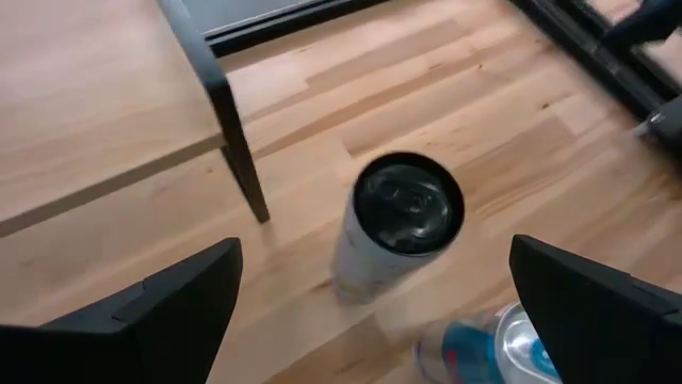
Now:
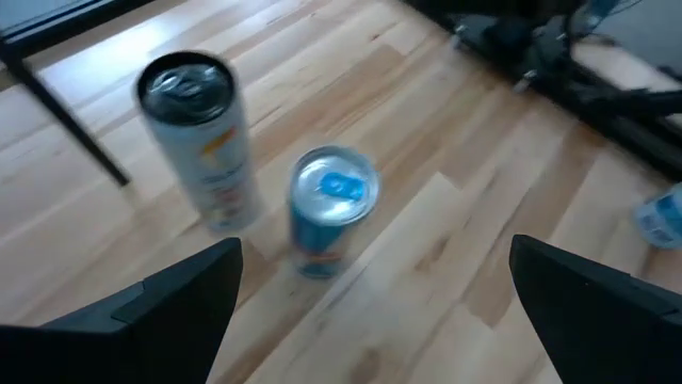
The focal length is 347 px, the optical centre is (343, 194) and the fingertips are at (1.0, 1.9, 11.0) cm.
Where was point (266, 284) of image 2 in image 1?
[386, 375]
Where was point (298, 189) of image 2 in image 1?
[502, 350]
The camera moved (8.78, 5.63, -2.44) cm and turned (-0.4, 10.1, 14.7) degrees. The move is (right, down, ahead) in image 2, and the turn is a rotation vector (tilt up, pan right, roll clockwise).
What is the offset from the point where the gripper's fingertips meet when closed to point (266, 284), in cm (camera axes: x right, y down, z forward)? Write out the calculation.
Same point in image 1: (386, 375)
Lens distortion: small
Corrected for the turn = (386, 375) rotated by (0.4, -10.1, -14.7) degrees = (368, 360)
Parallax in x = 368 - 266 = 102 px
Pixels from centre = 368 - 343 = 25 px
Depth = (focal length × move right - pixels from centre × move ahead) / parallax = (347 × 8.78 - 25 × (-2.44)) / 102 = (3046.66 - (-61)) / 102 = 3107.66 / 102 = 30.5 cm
Right of the camera = (x - centre x) × depth / focal length = (266 - 343) × 30.5 / 347 = -6.8 cm
Down from the camera = (y - centre y) × depth / focal length = (284 - 194) × 30.5 / 347 = 7.9 cm
From the fingertips = (right, down, depth) - fingertips = (-6.8, 7.9, 30.5) - (1.0, 1.9, 11.0) = (-7.8, 6.0, 19.5) cm
Between the fingers? no
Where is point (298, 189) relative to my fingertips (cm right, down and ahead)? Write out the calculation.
Same point in image 1: (502, 350)
Lens distortion: small
Corrected for the turn = (502, 350) rotated by (0.4, -10.1, -14.7) degrees = (464, 302)
Parallax in x = 464 - 298 = 166 px
Pixels from centre = 464 - 343 = 121 px
Depth = (focal length × move right - pixels from centre × move ahead) / parallax = (347 × 8.78 - 121 × (-2.44)) / 166 = (3046.66 - (-295.24)) / 166 = 3341.9 / 166 = 20.1 cm
Right of the camera = (x - centre x) × depth / focal length = (298 - 343) × 20.1 / 347 = -2.6 cm
Down from the camera = (y - centre y) × depth / focal length = (189 - 194) × 20.1 / 347 = -0.3 cm
From the fingertips = (right, down, depth) - fingertips = (-2.6, -0.3, 20.1) - (1.0, 1.9, 11.0) = (-3.6, -2.2, 9.1) cm
Between the fingers? no
